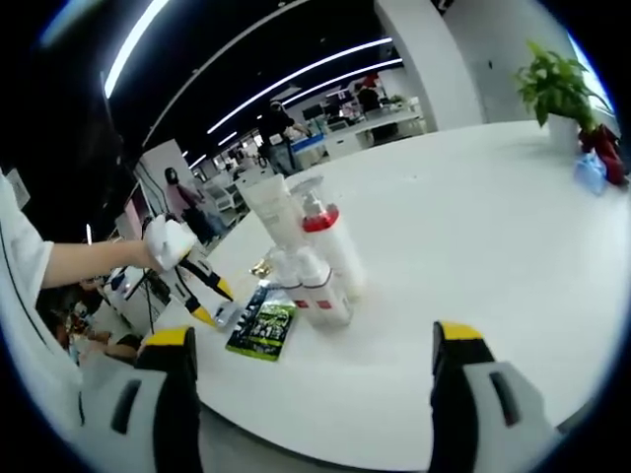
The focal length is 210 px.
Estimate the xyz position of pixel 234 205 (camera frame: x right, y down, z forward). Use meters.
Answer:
(-1.342, -0.510, 3.294)

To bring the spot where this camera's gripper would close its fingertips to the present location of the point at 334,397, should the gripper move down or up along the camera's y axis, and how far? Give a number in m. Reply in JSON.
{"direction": "down", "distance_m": 0.111}

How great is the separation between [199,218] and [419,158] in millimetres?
3501

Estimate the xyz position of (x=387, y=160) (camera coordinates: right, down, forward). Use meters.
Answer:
(0.289, -0.294, 0.732)

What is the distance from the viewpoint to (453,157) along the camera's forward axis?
1.683ft

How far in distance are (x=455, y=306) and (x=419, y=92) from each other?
2.921 meters

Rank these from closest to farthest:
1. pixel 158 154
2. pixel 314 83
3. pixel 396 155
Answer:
pixel 396 155 → pixel 158 154 → pixel 314 83

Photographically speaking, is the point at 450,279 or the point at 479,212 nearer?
the point at 450,279

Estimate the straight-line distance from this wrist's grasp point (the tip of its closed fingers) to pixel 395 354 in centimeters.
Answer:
11.3

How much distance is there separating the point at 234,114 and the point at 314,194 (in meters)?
5.425

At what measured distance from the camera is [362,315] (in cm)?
24.1

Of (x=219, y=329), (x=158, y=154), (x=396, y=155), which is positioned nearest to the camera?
(x=219, y=329)

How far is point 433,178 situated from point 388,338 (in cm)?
42.6

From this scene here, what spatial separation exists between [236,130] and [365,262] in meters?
5.463

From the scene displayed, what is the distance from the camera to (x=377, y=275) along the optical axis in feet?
0.945

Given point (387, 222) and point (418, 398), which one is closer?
point (418, 398)

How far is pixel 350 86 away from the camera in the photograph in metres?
4.052

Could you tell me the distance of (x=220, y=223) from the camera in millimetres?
3430

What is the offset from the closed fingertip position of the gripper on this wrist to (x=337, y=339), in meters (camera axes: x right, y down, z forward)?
(0.018, 0.070, 0.099)

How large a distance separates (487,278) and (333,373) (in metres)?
0.217

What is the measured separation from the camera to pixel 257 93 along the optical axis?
3841 mm

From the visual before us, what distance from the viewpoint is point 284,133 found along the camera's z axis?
2285 millimetres

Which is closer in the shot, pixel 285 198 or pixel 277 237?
pixel 285 198

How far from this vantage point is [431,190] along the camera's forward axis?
410 mm

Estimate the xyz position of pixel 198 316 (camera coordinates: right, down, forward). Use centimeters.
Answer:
(-19.5, 13.8, 29.2)

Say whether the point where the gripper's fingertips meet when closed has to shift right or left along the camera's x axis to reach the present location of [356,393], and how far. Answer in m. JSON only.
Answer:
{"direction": "right", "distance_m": 0.031}

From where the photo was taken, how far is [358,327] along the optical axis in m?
0.229
